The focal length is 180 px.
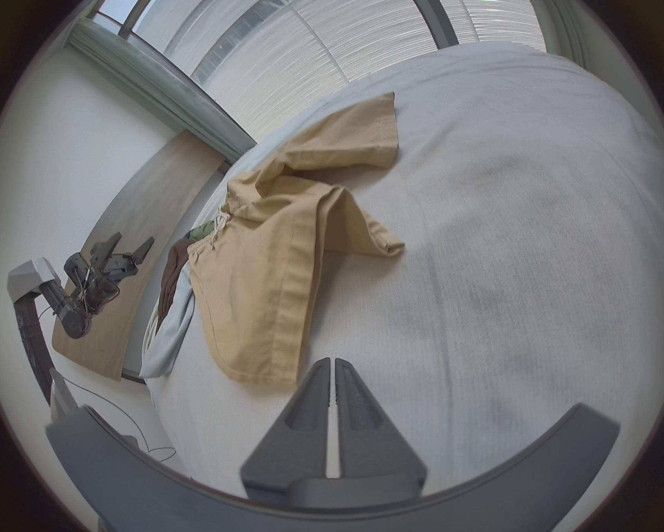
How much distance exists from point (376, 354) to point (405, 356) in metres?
0.019

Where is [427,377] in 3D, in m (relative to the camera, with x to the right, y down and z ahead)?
(0.055, 0.064, 0.085)

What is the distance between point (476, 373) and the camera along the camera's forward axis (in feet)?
0.232

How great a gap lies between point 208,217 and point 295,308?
0.713 metres

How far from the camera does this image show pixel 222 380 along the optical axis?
0.577ft

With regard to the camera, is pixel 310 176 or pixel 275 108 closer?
pixel 310 176

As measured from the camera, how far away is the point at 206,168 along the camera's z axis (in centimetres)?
99.2

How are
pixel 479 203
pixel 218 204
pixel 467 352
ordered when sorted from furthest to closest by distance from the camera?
1. pixel 218 204
2. pixel 479 203
3. pixel 467 352

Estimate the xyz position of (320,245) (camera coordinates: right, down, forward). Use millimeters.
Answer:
(-7, -14, 120)

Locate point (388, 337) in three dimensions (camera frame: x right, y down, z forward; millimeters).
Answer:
(38, 46, 109)

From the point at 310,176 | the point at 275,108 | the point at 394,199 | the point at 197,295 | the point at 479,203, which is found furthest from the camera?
the point at 275,108

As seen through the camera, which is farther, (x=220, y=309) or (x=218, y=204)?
(x=218, y=204)

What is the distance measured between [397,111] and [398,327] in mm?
335

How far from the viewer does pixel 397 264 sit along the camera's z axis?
128mm

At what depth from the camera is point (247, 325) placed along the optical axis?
0.119m

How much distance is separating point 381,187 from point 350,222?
7.6cm

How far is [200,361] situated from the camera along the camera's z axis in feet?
0.732

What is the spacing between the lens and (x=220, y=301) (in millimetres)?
256

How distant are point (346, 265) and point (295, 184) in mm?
128

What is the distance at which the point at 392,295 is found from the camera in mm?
120

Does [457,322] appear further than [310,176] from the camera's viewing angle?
No

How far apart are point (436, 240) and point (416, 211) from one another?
0.108ft

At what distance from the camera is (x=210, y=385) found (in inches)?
7.24
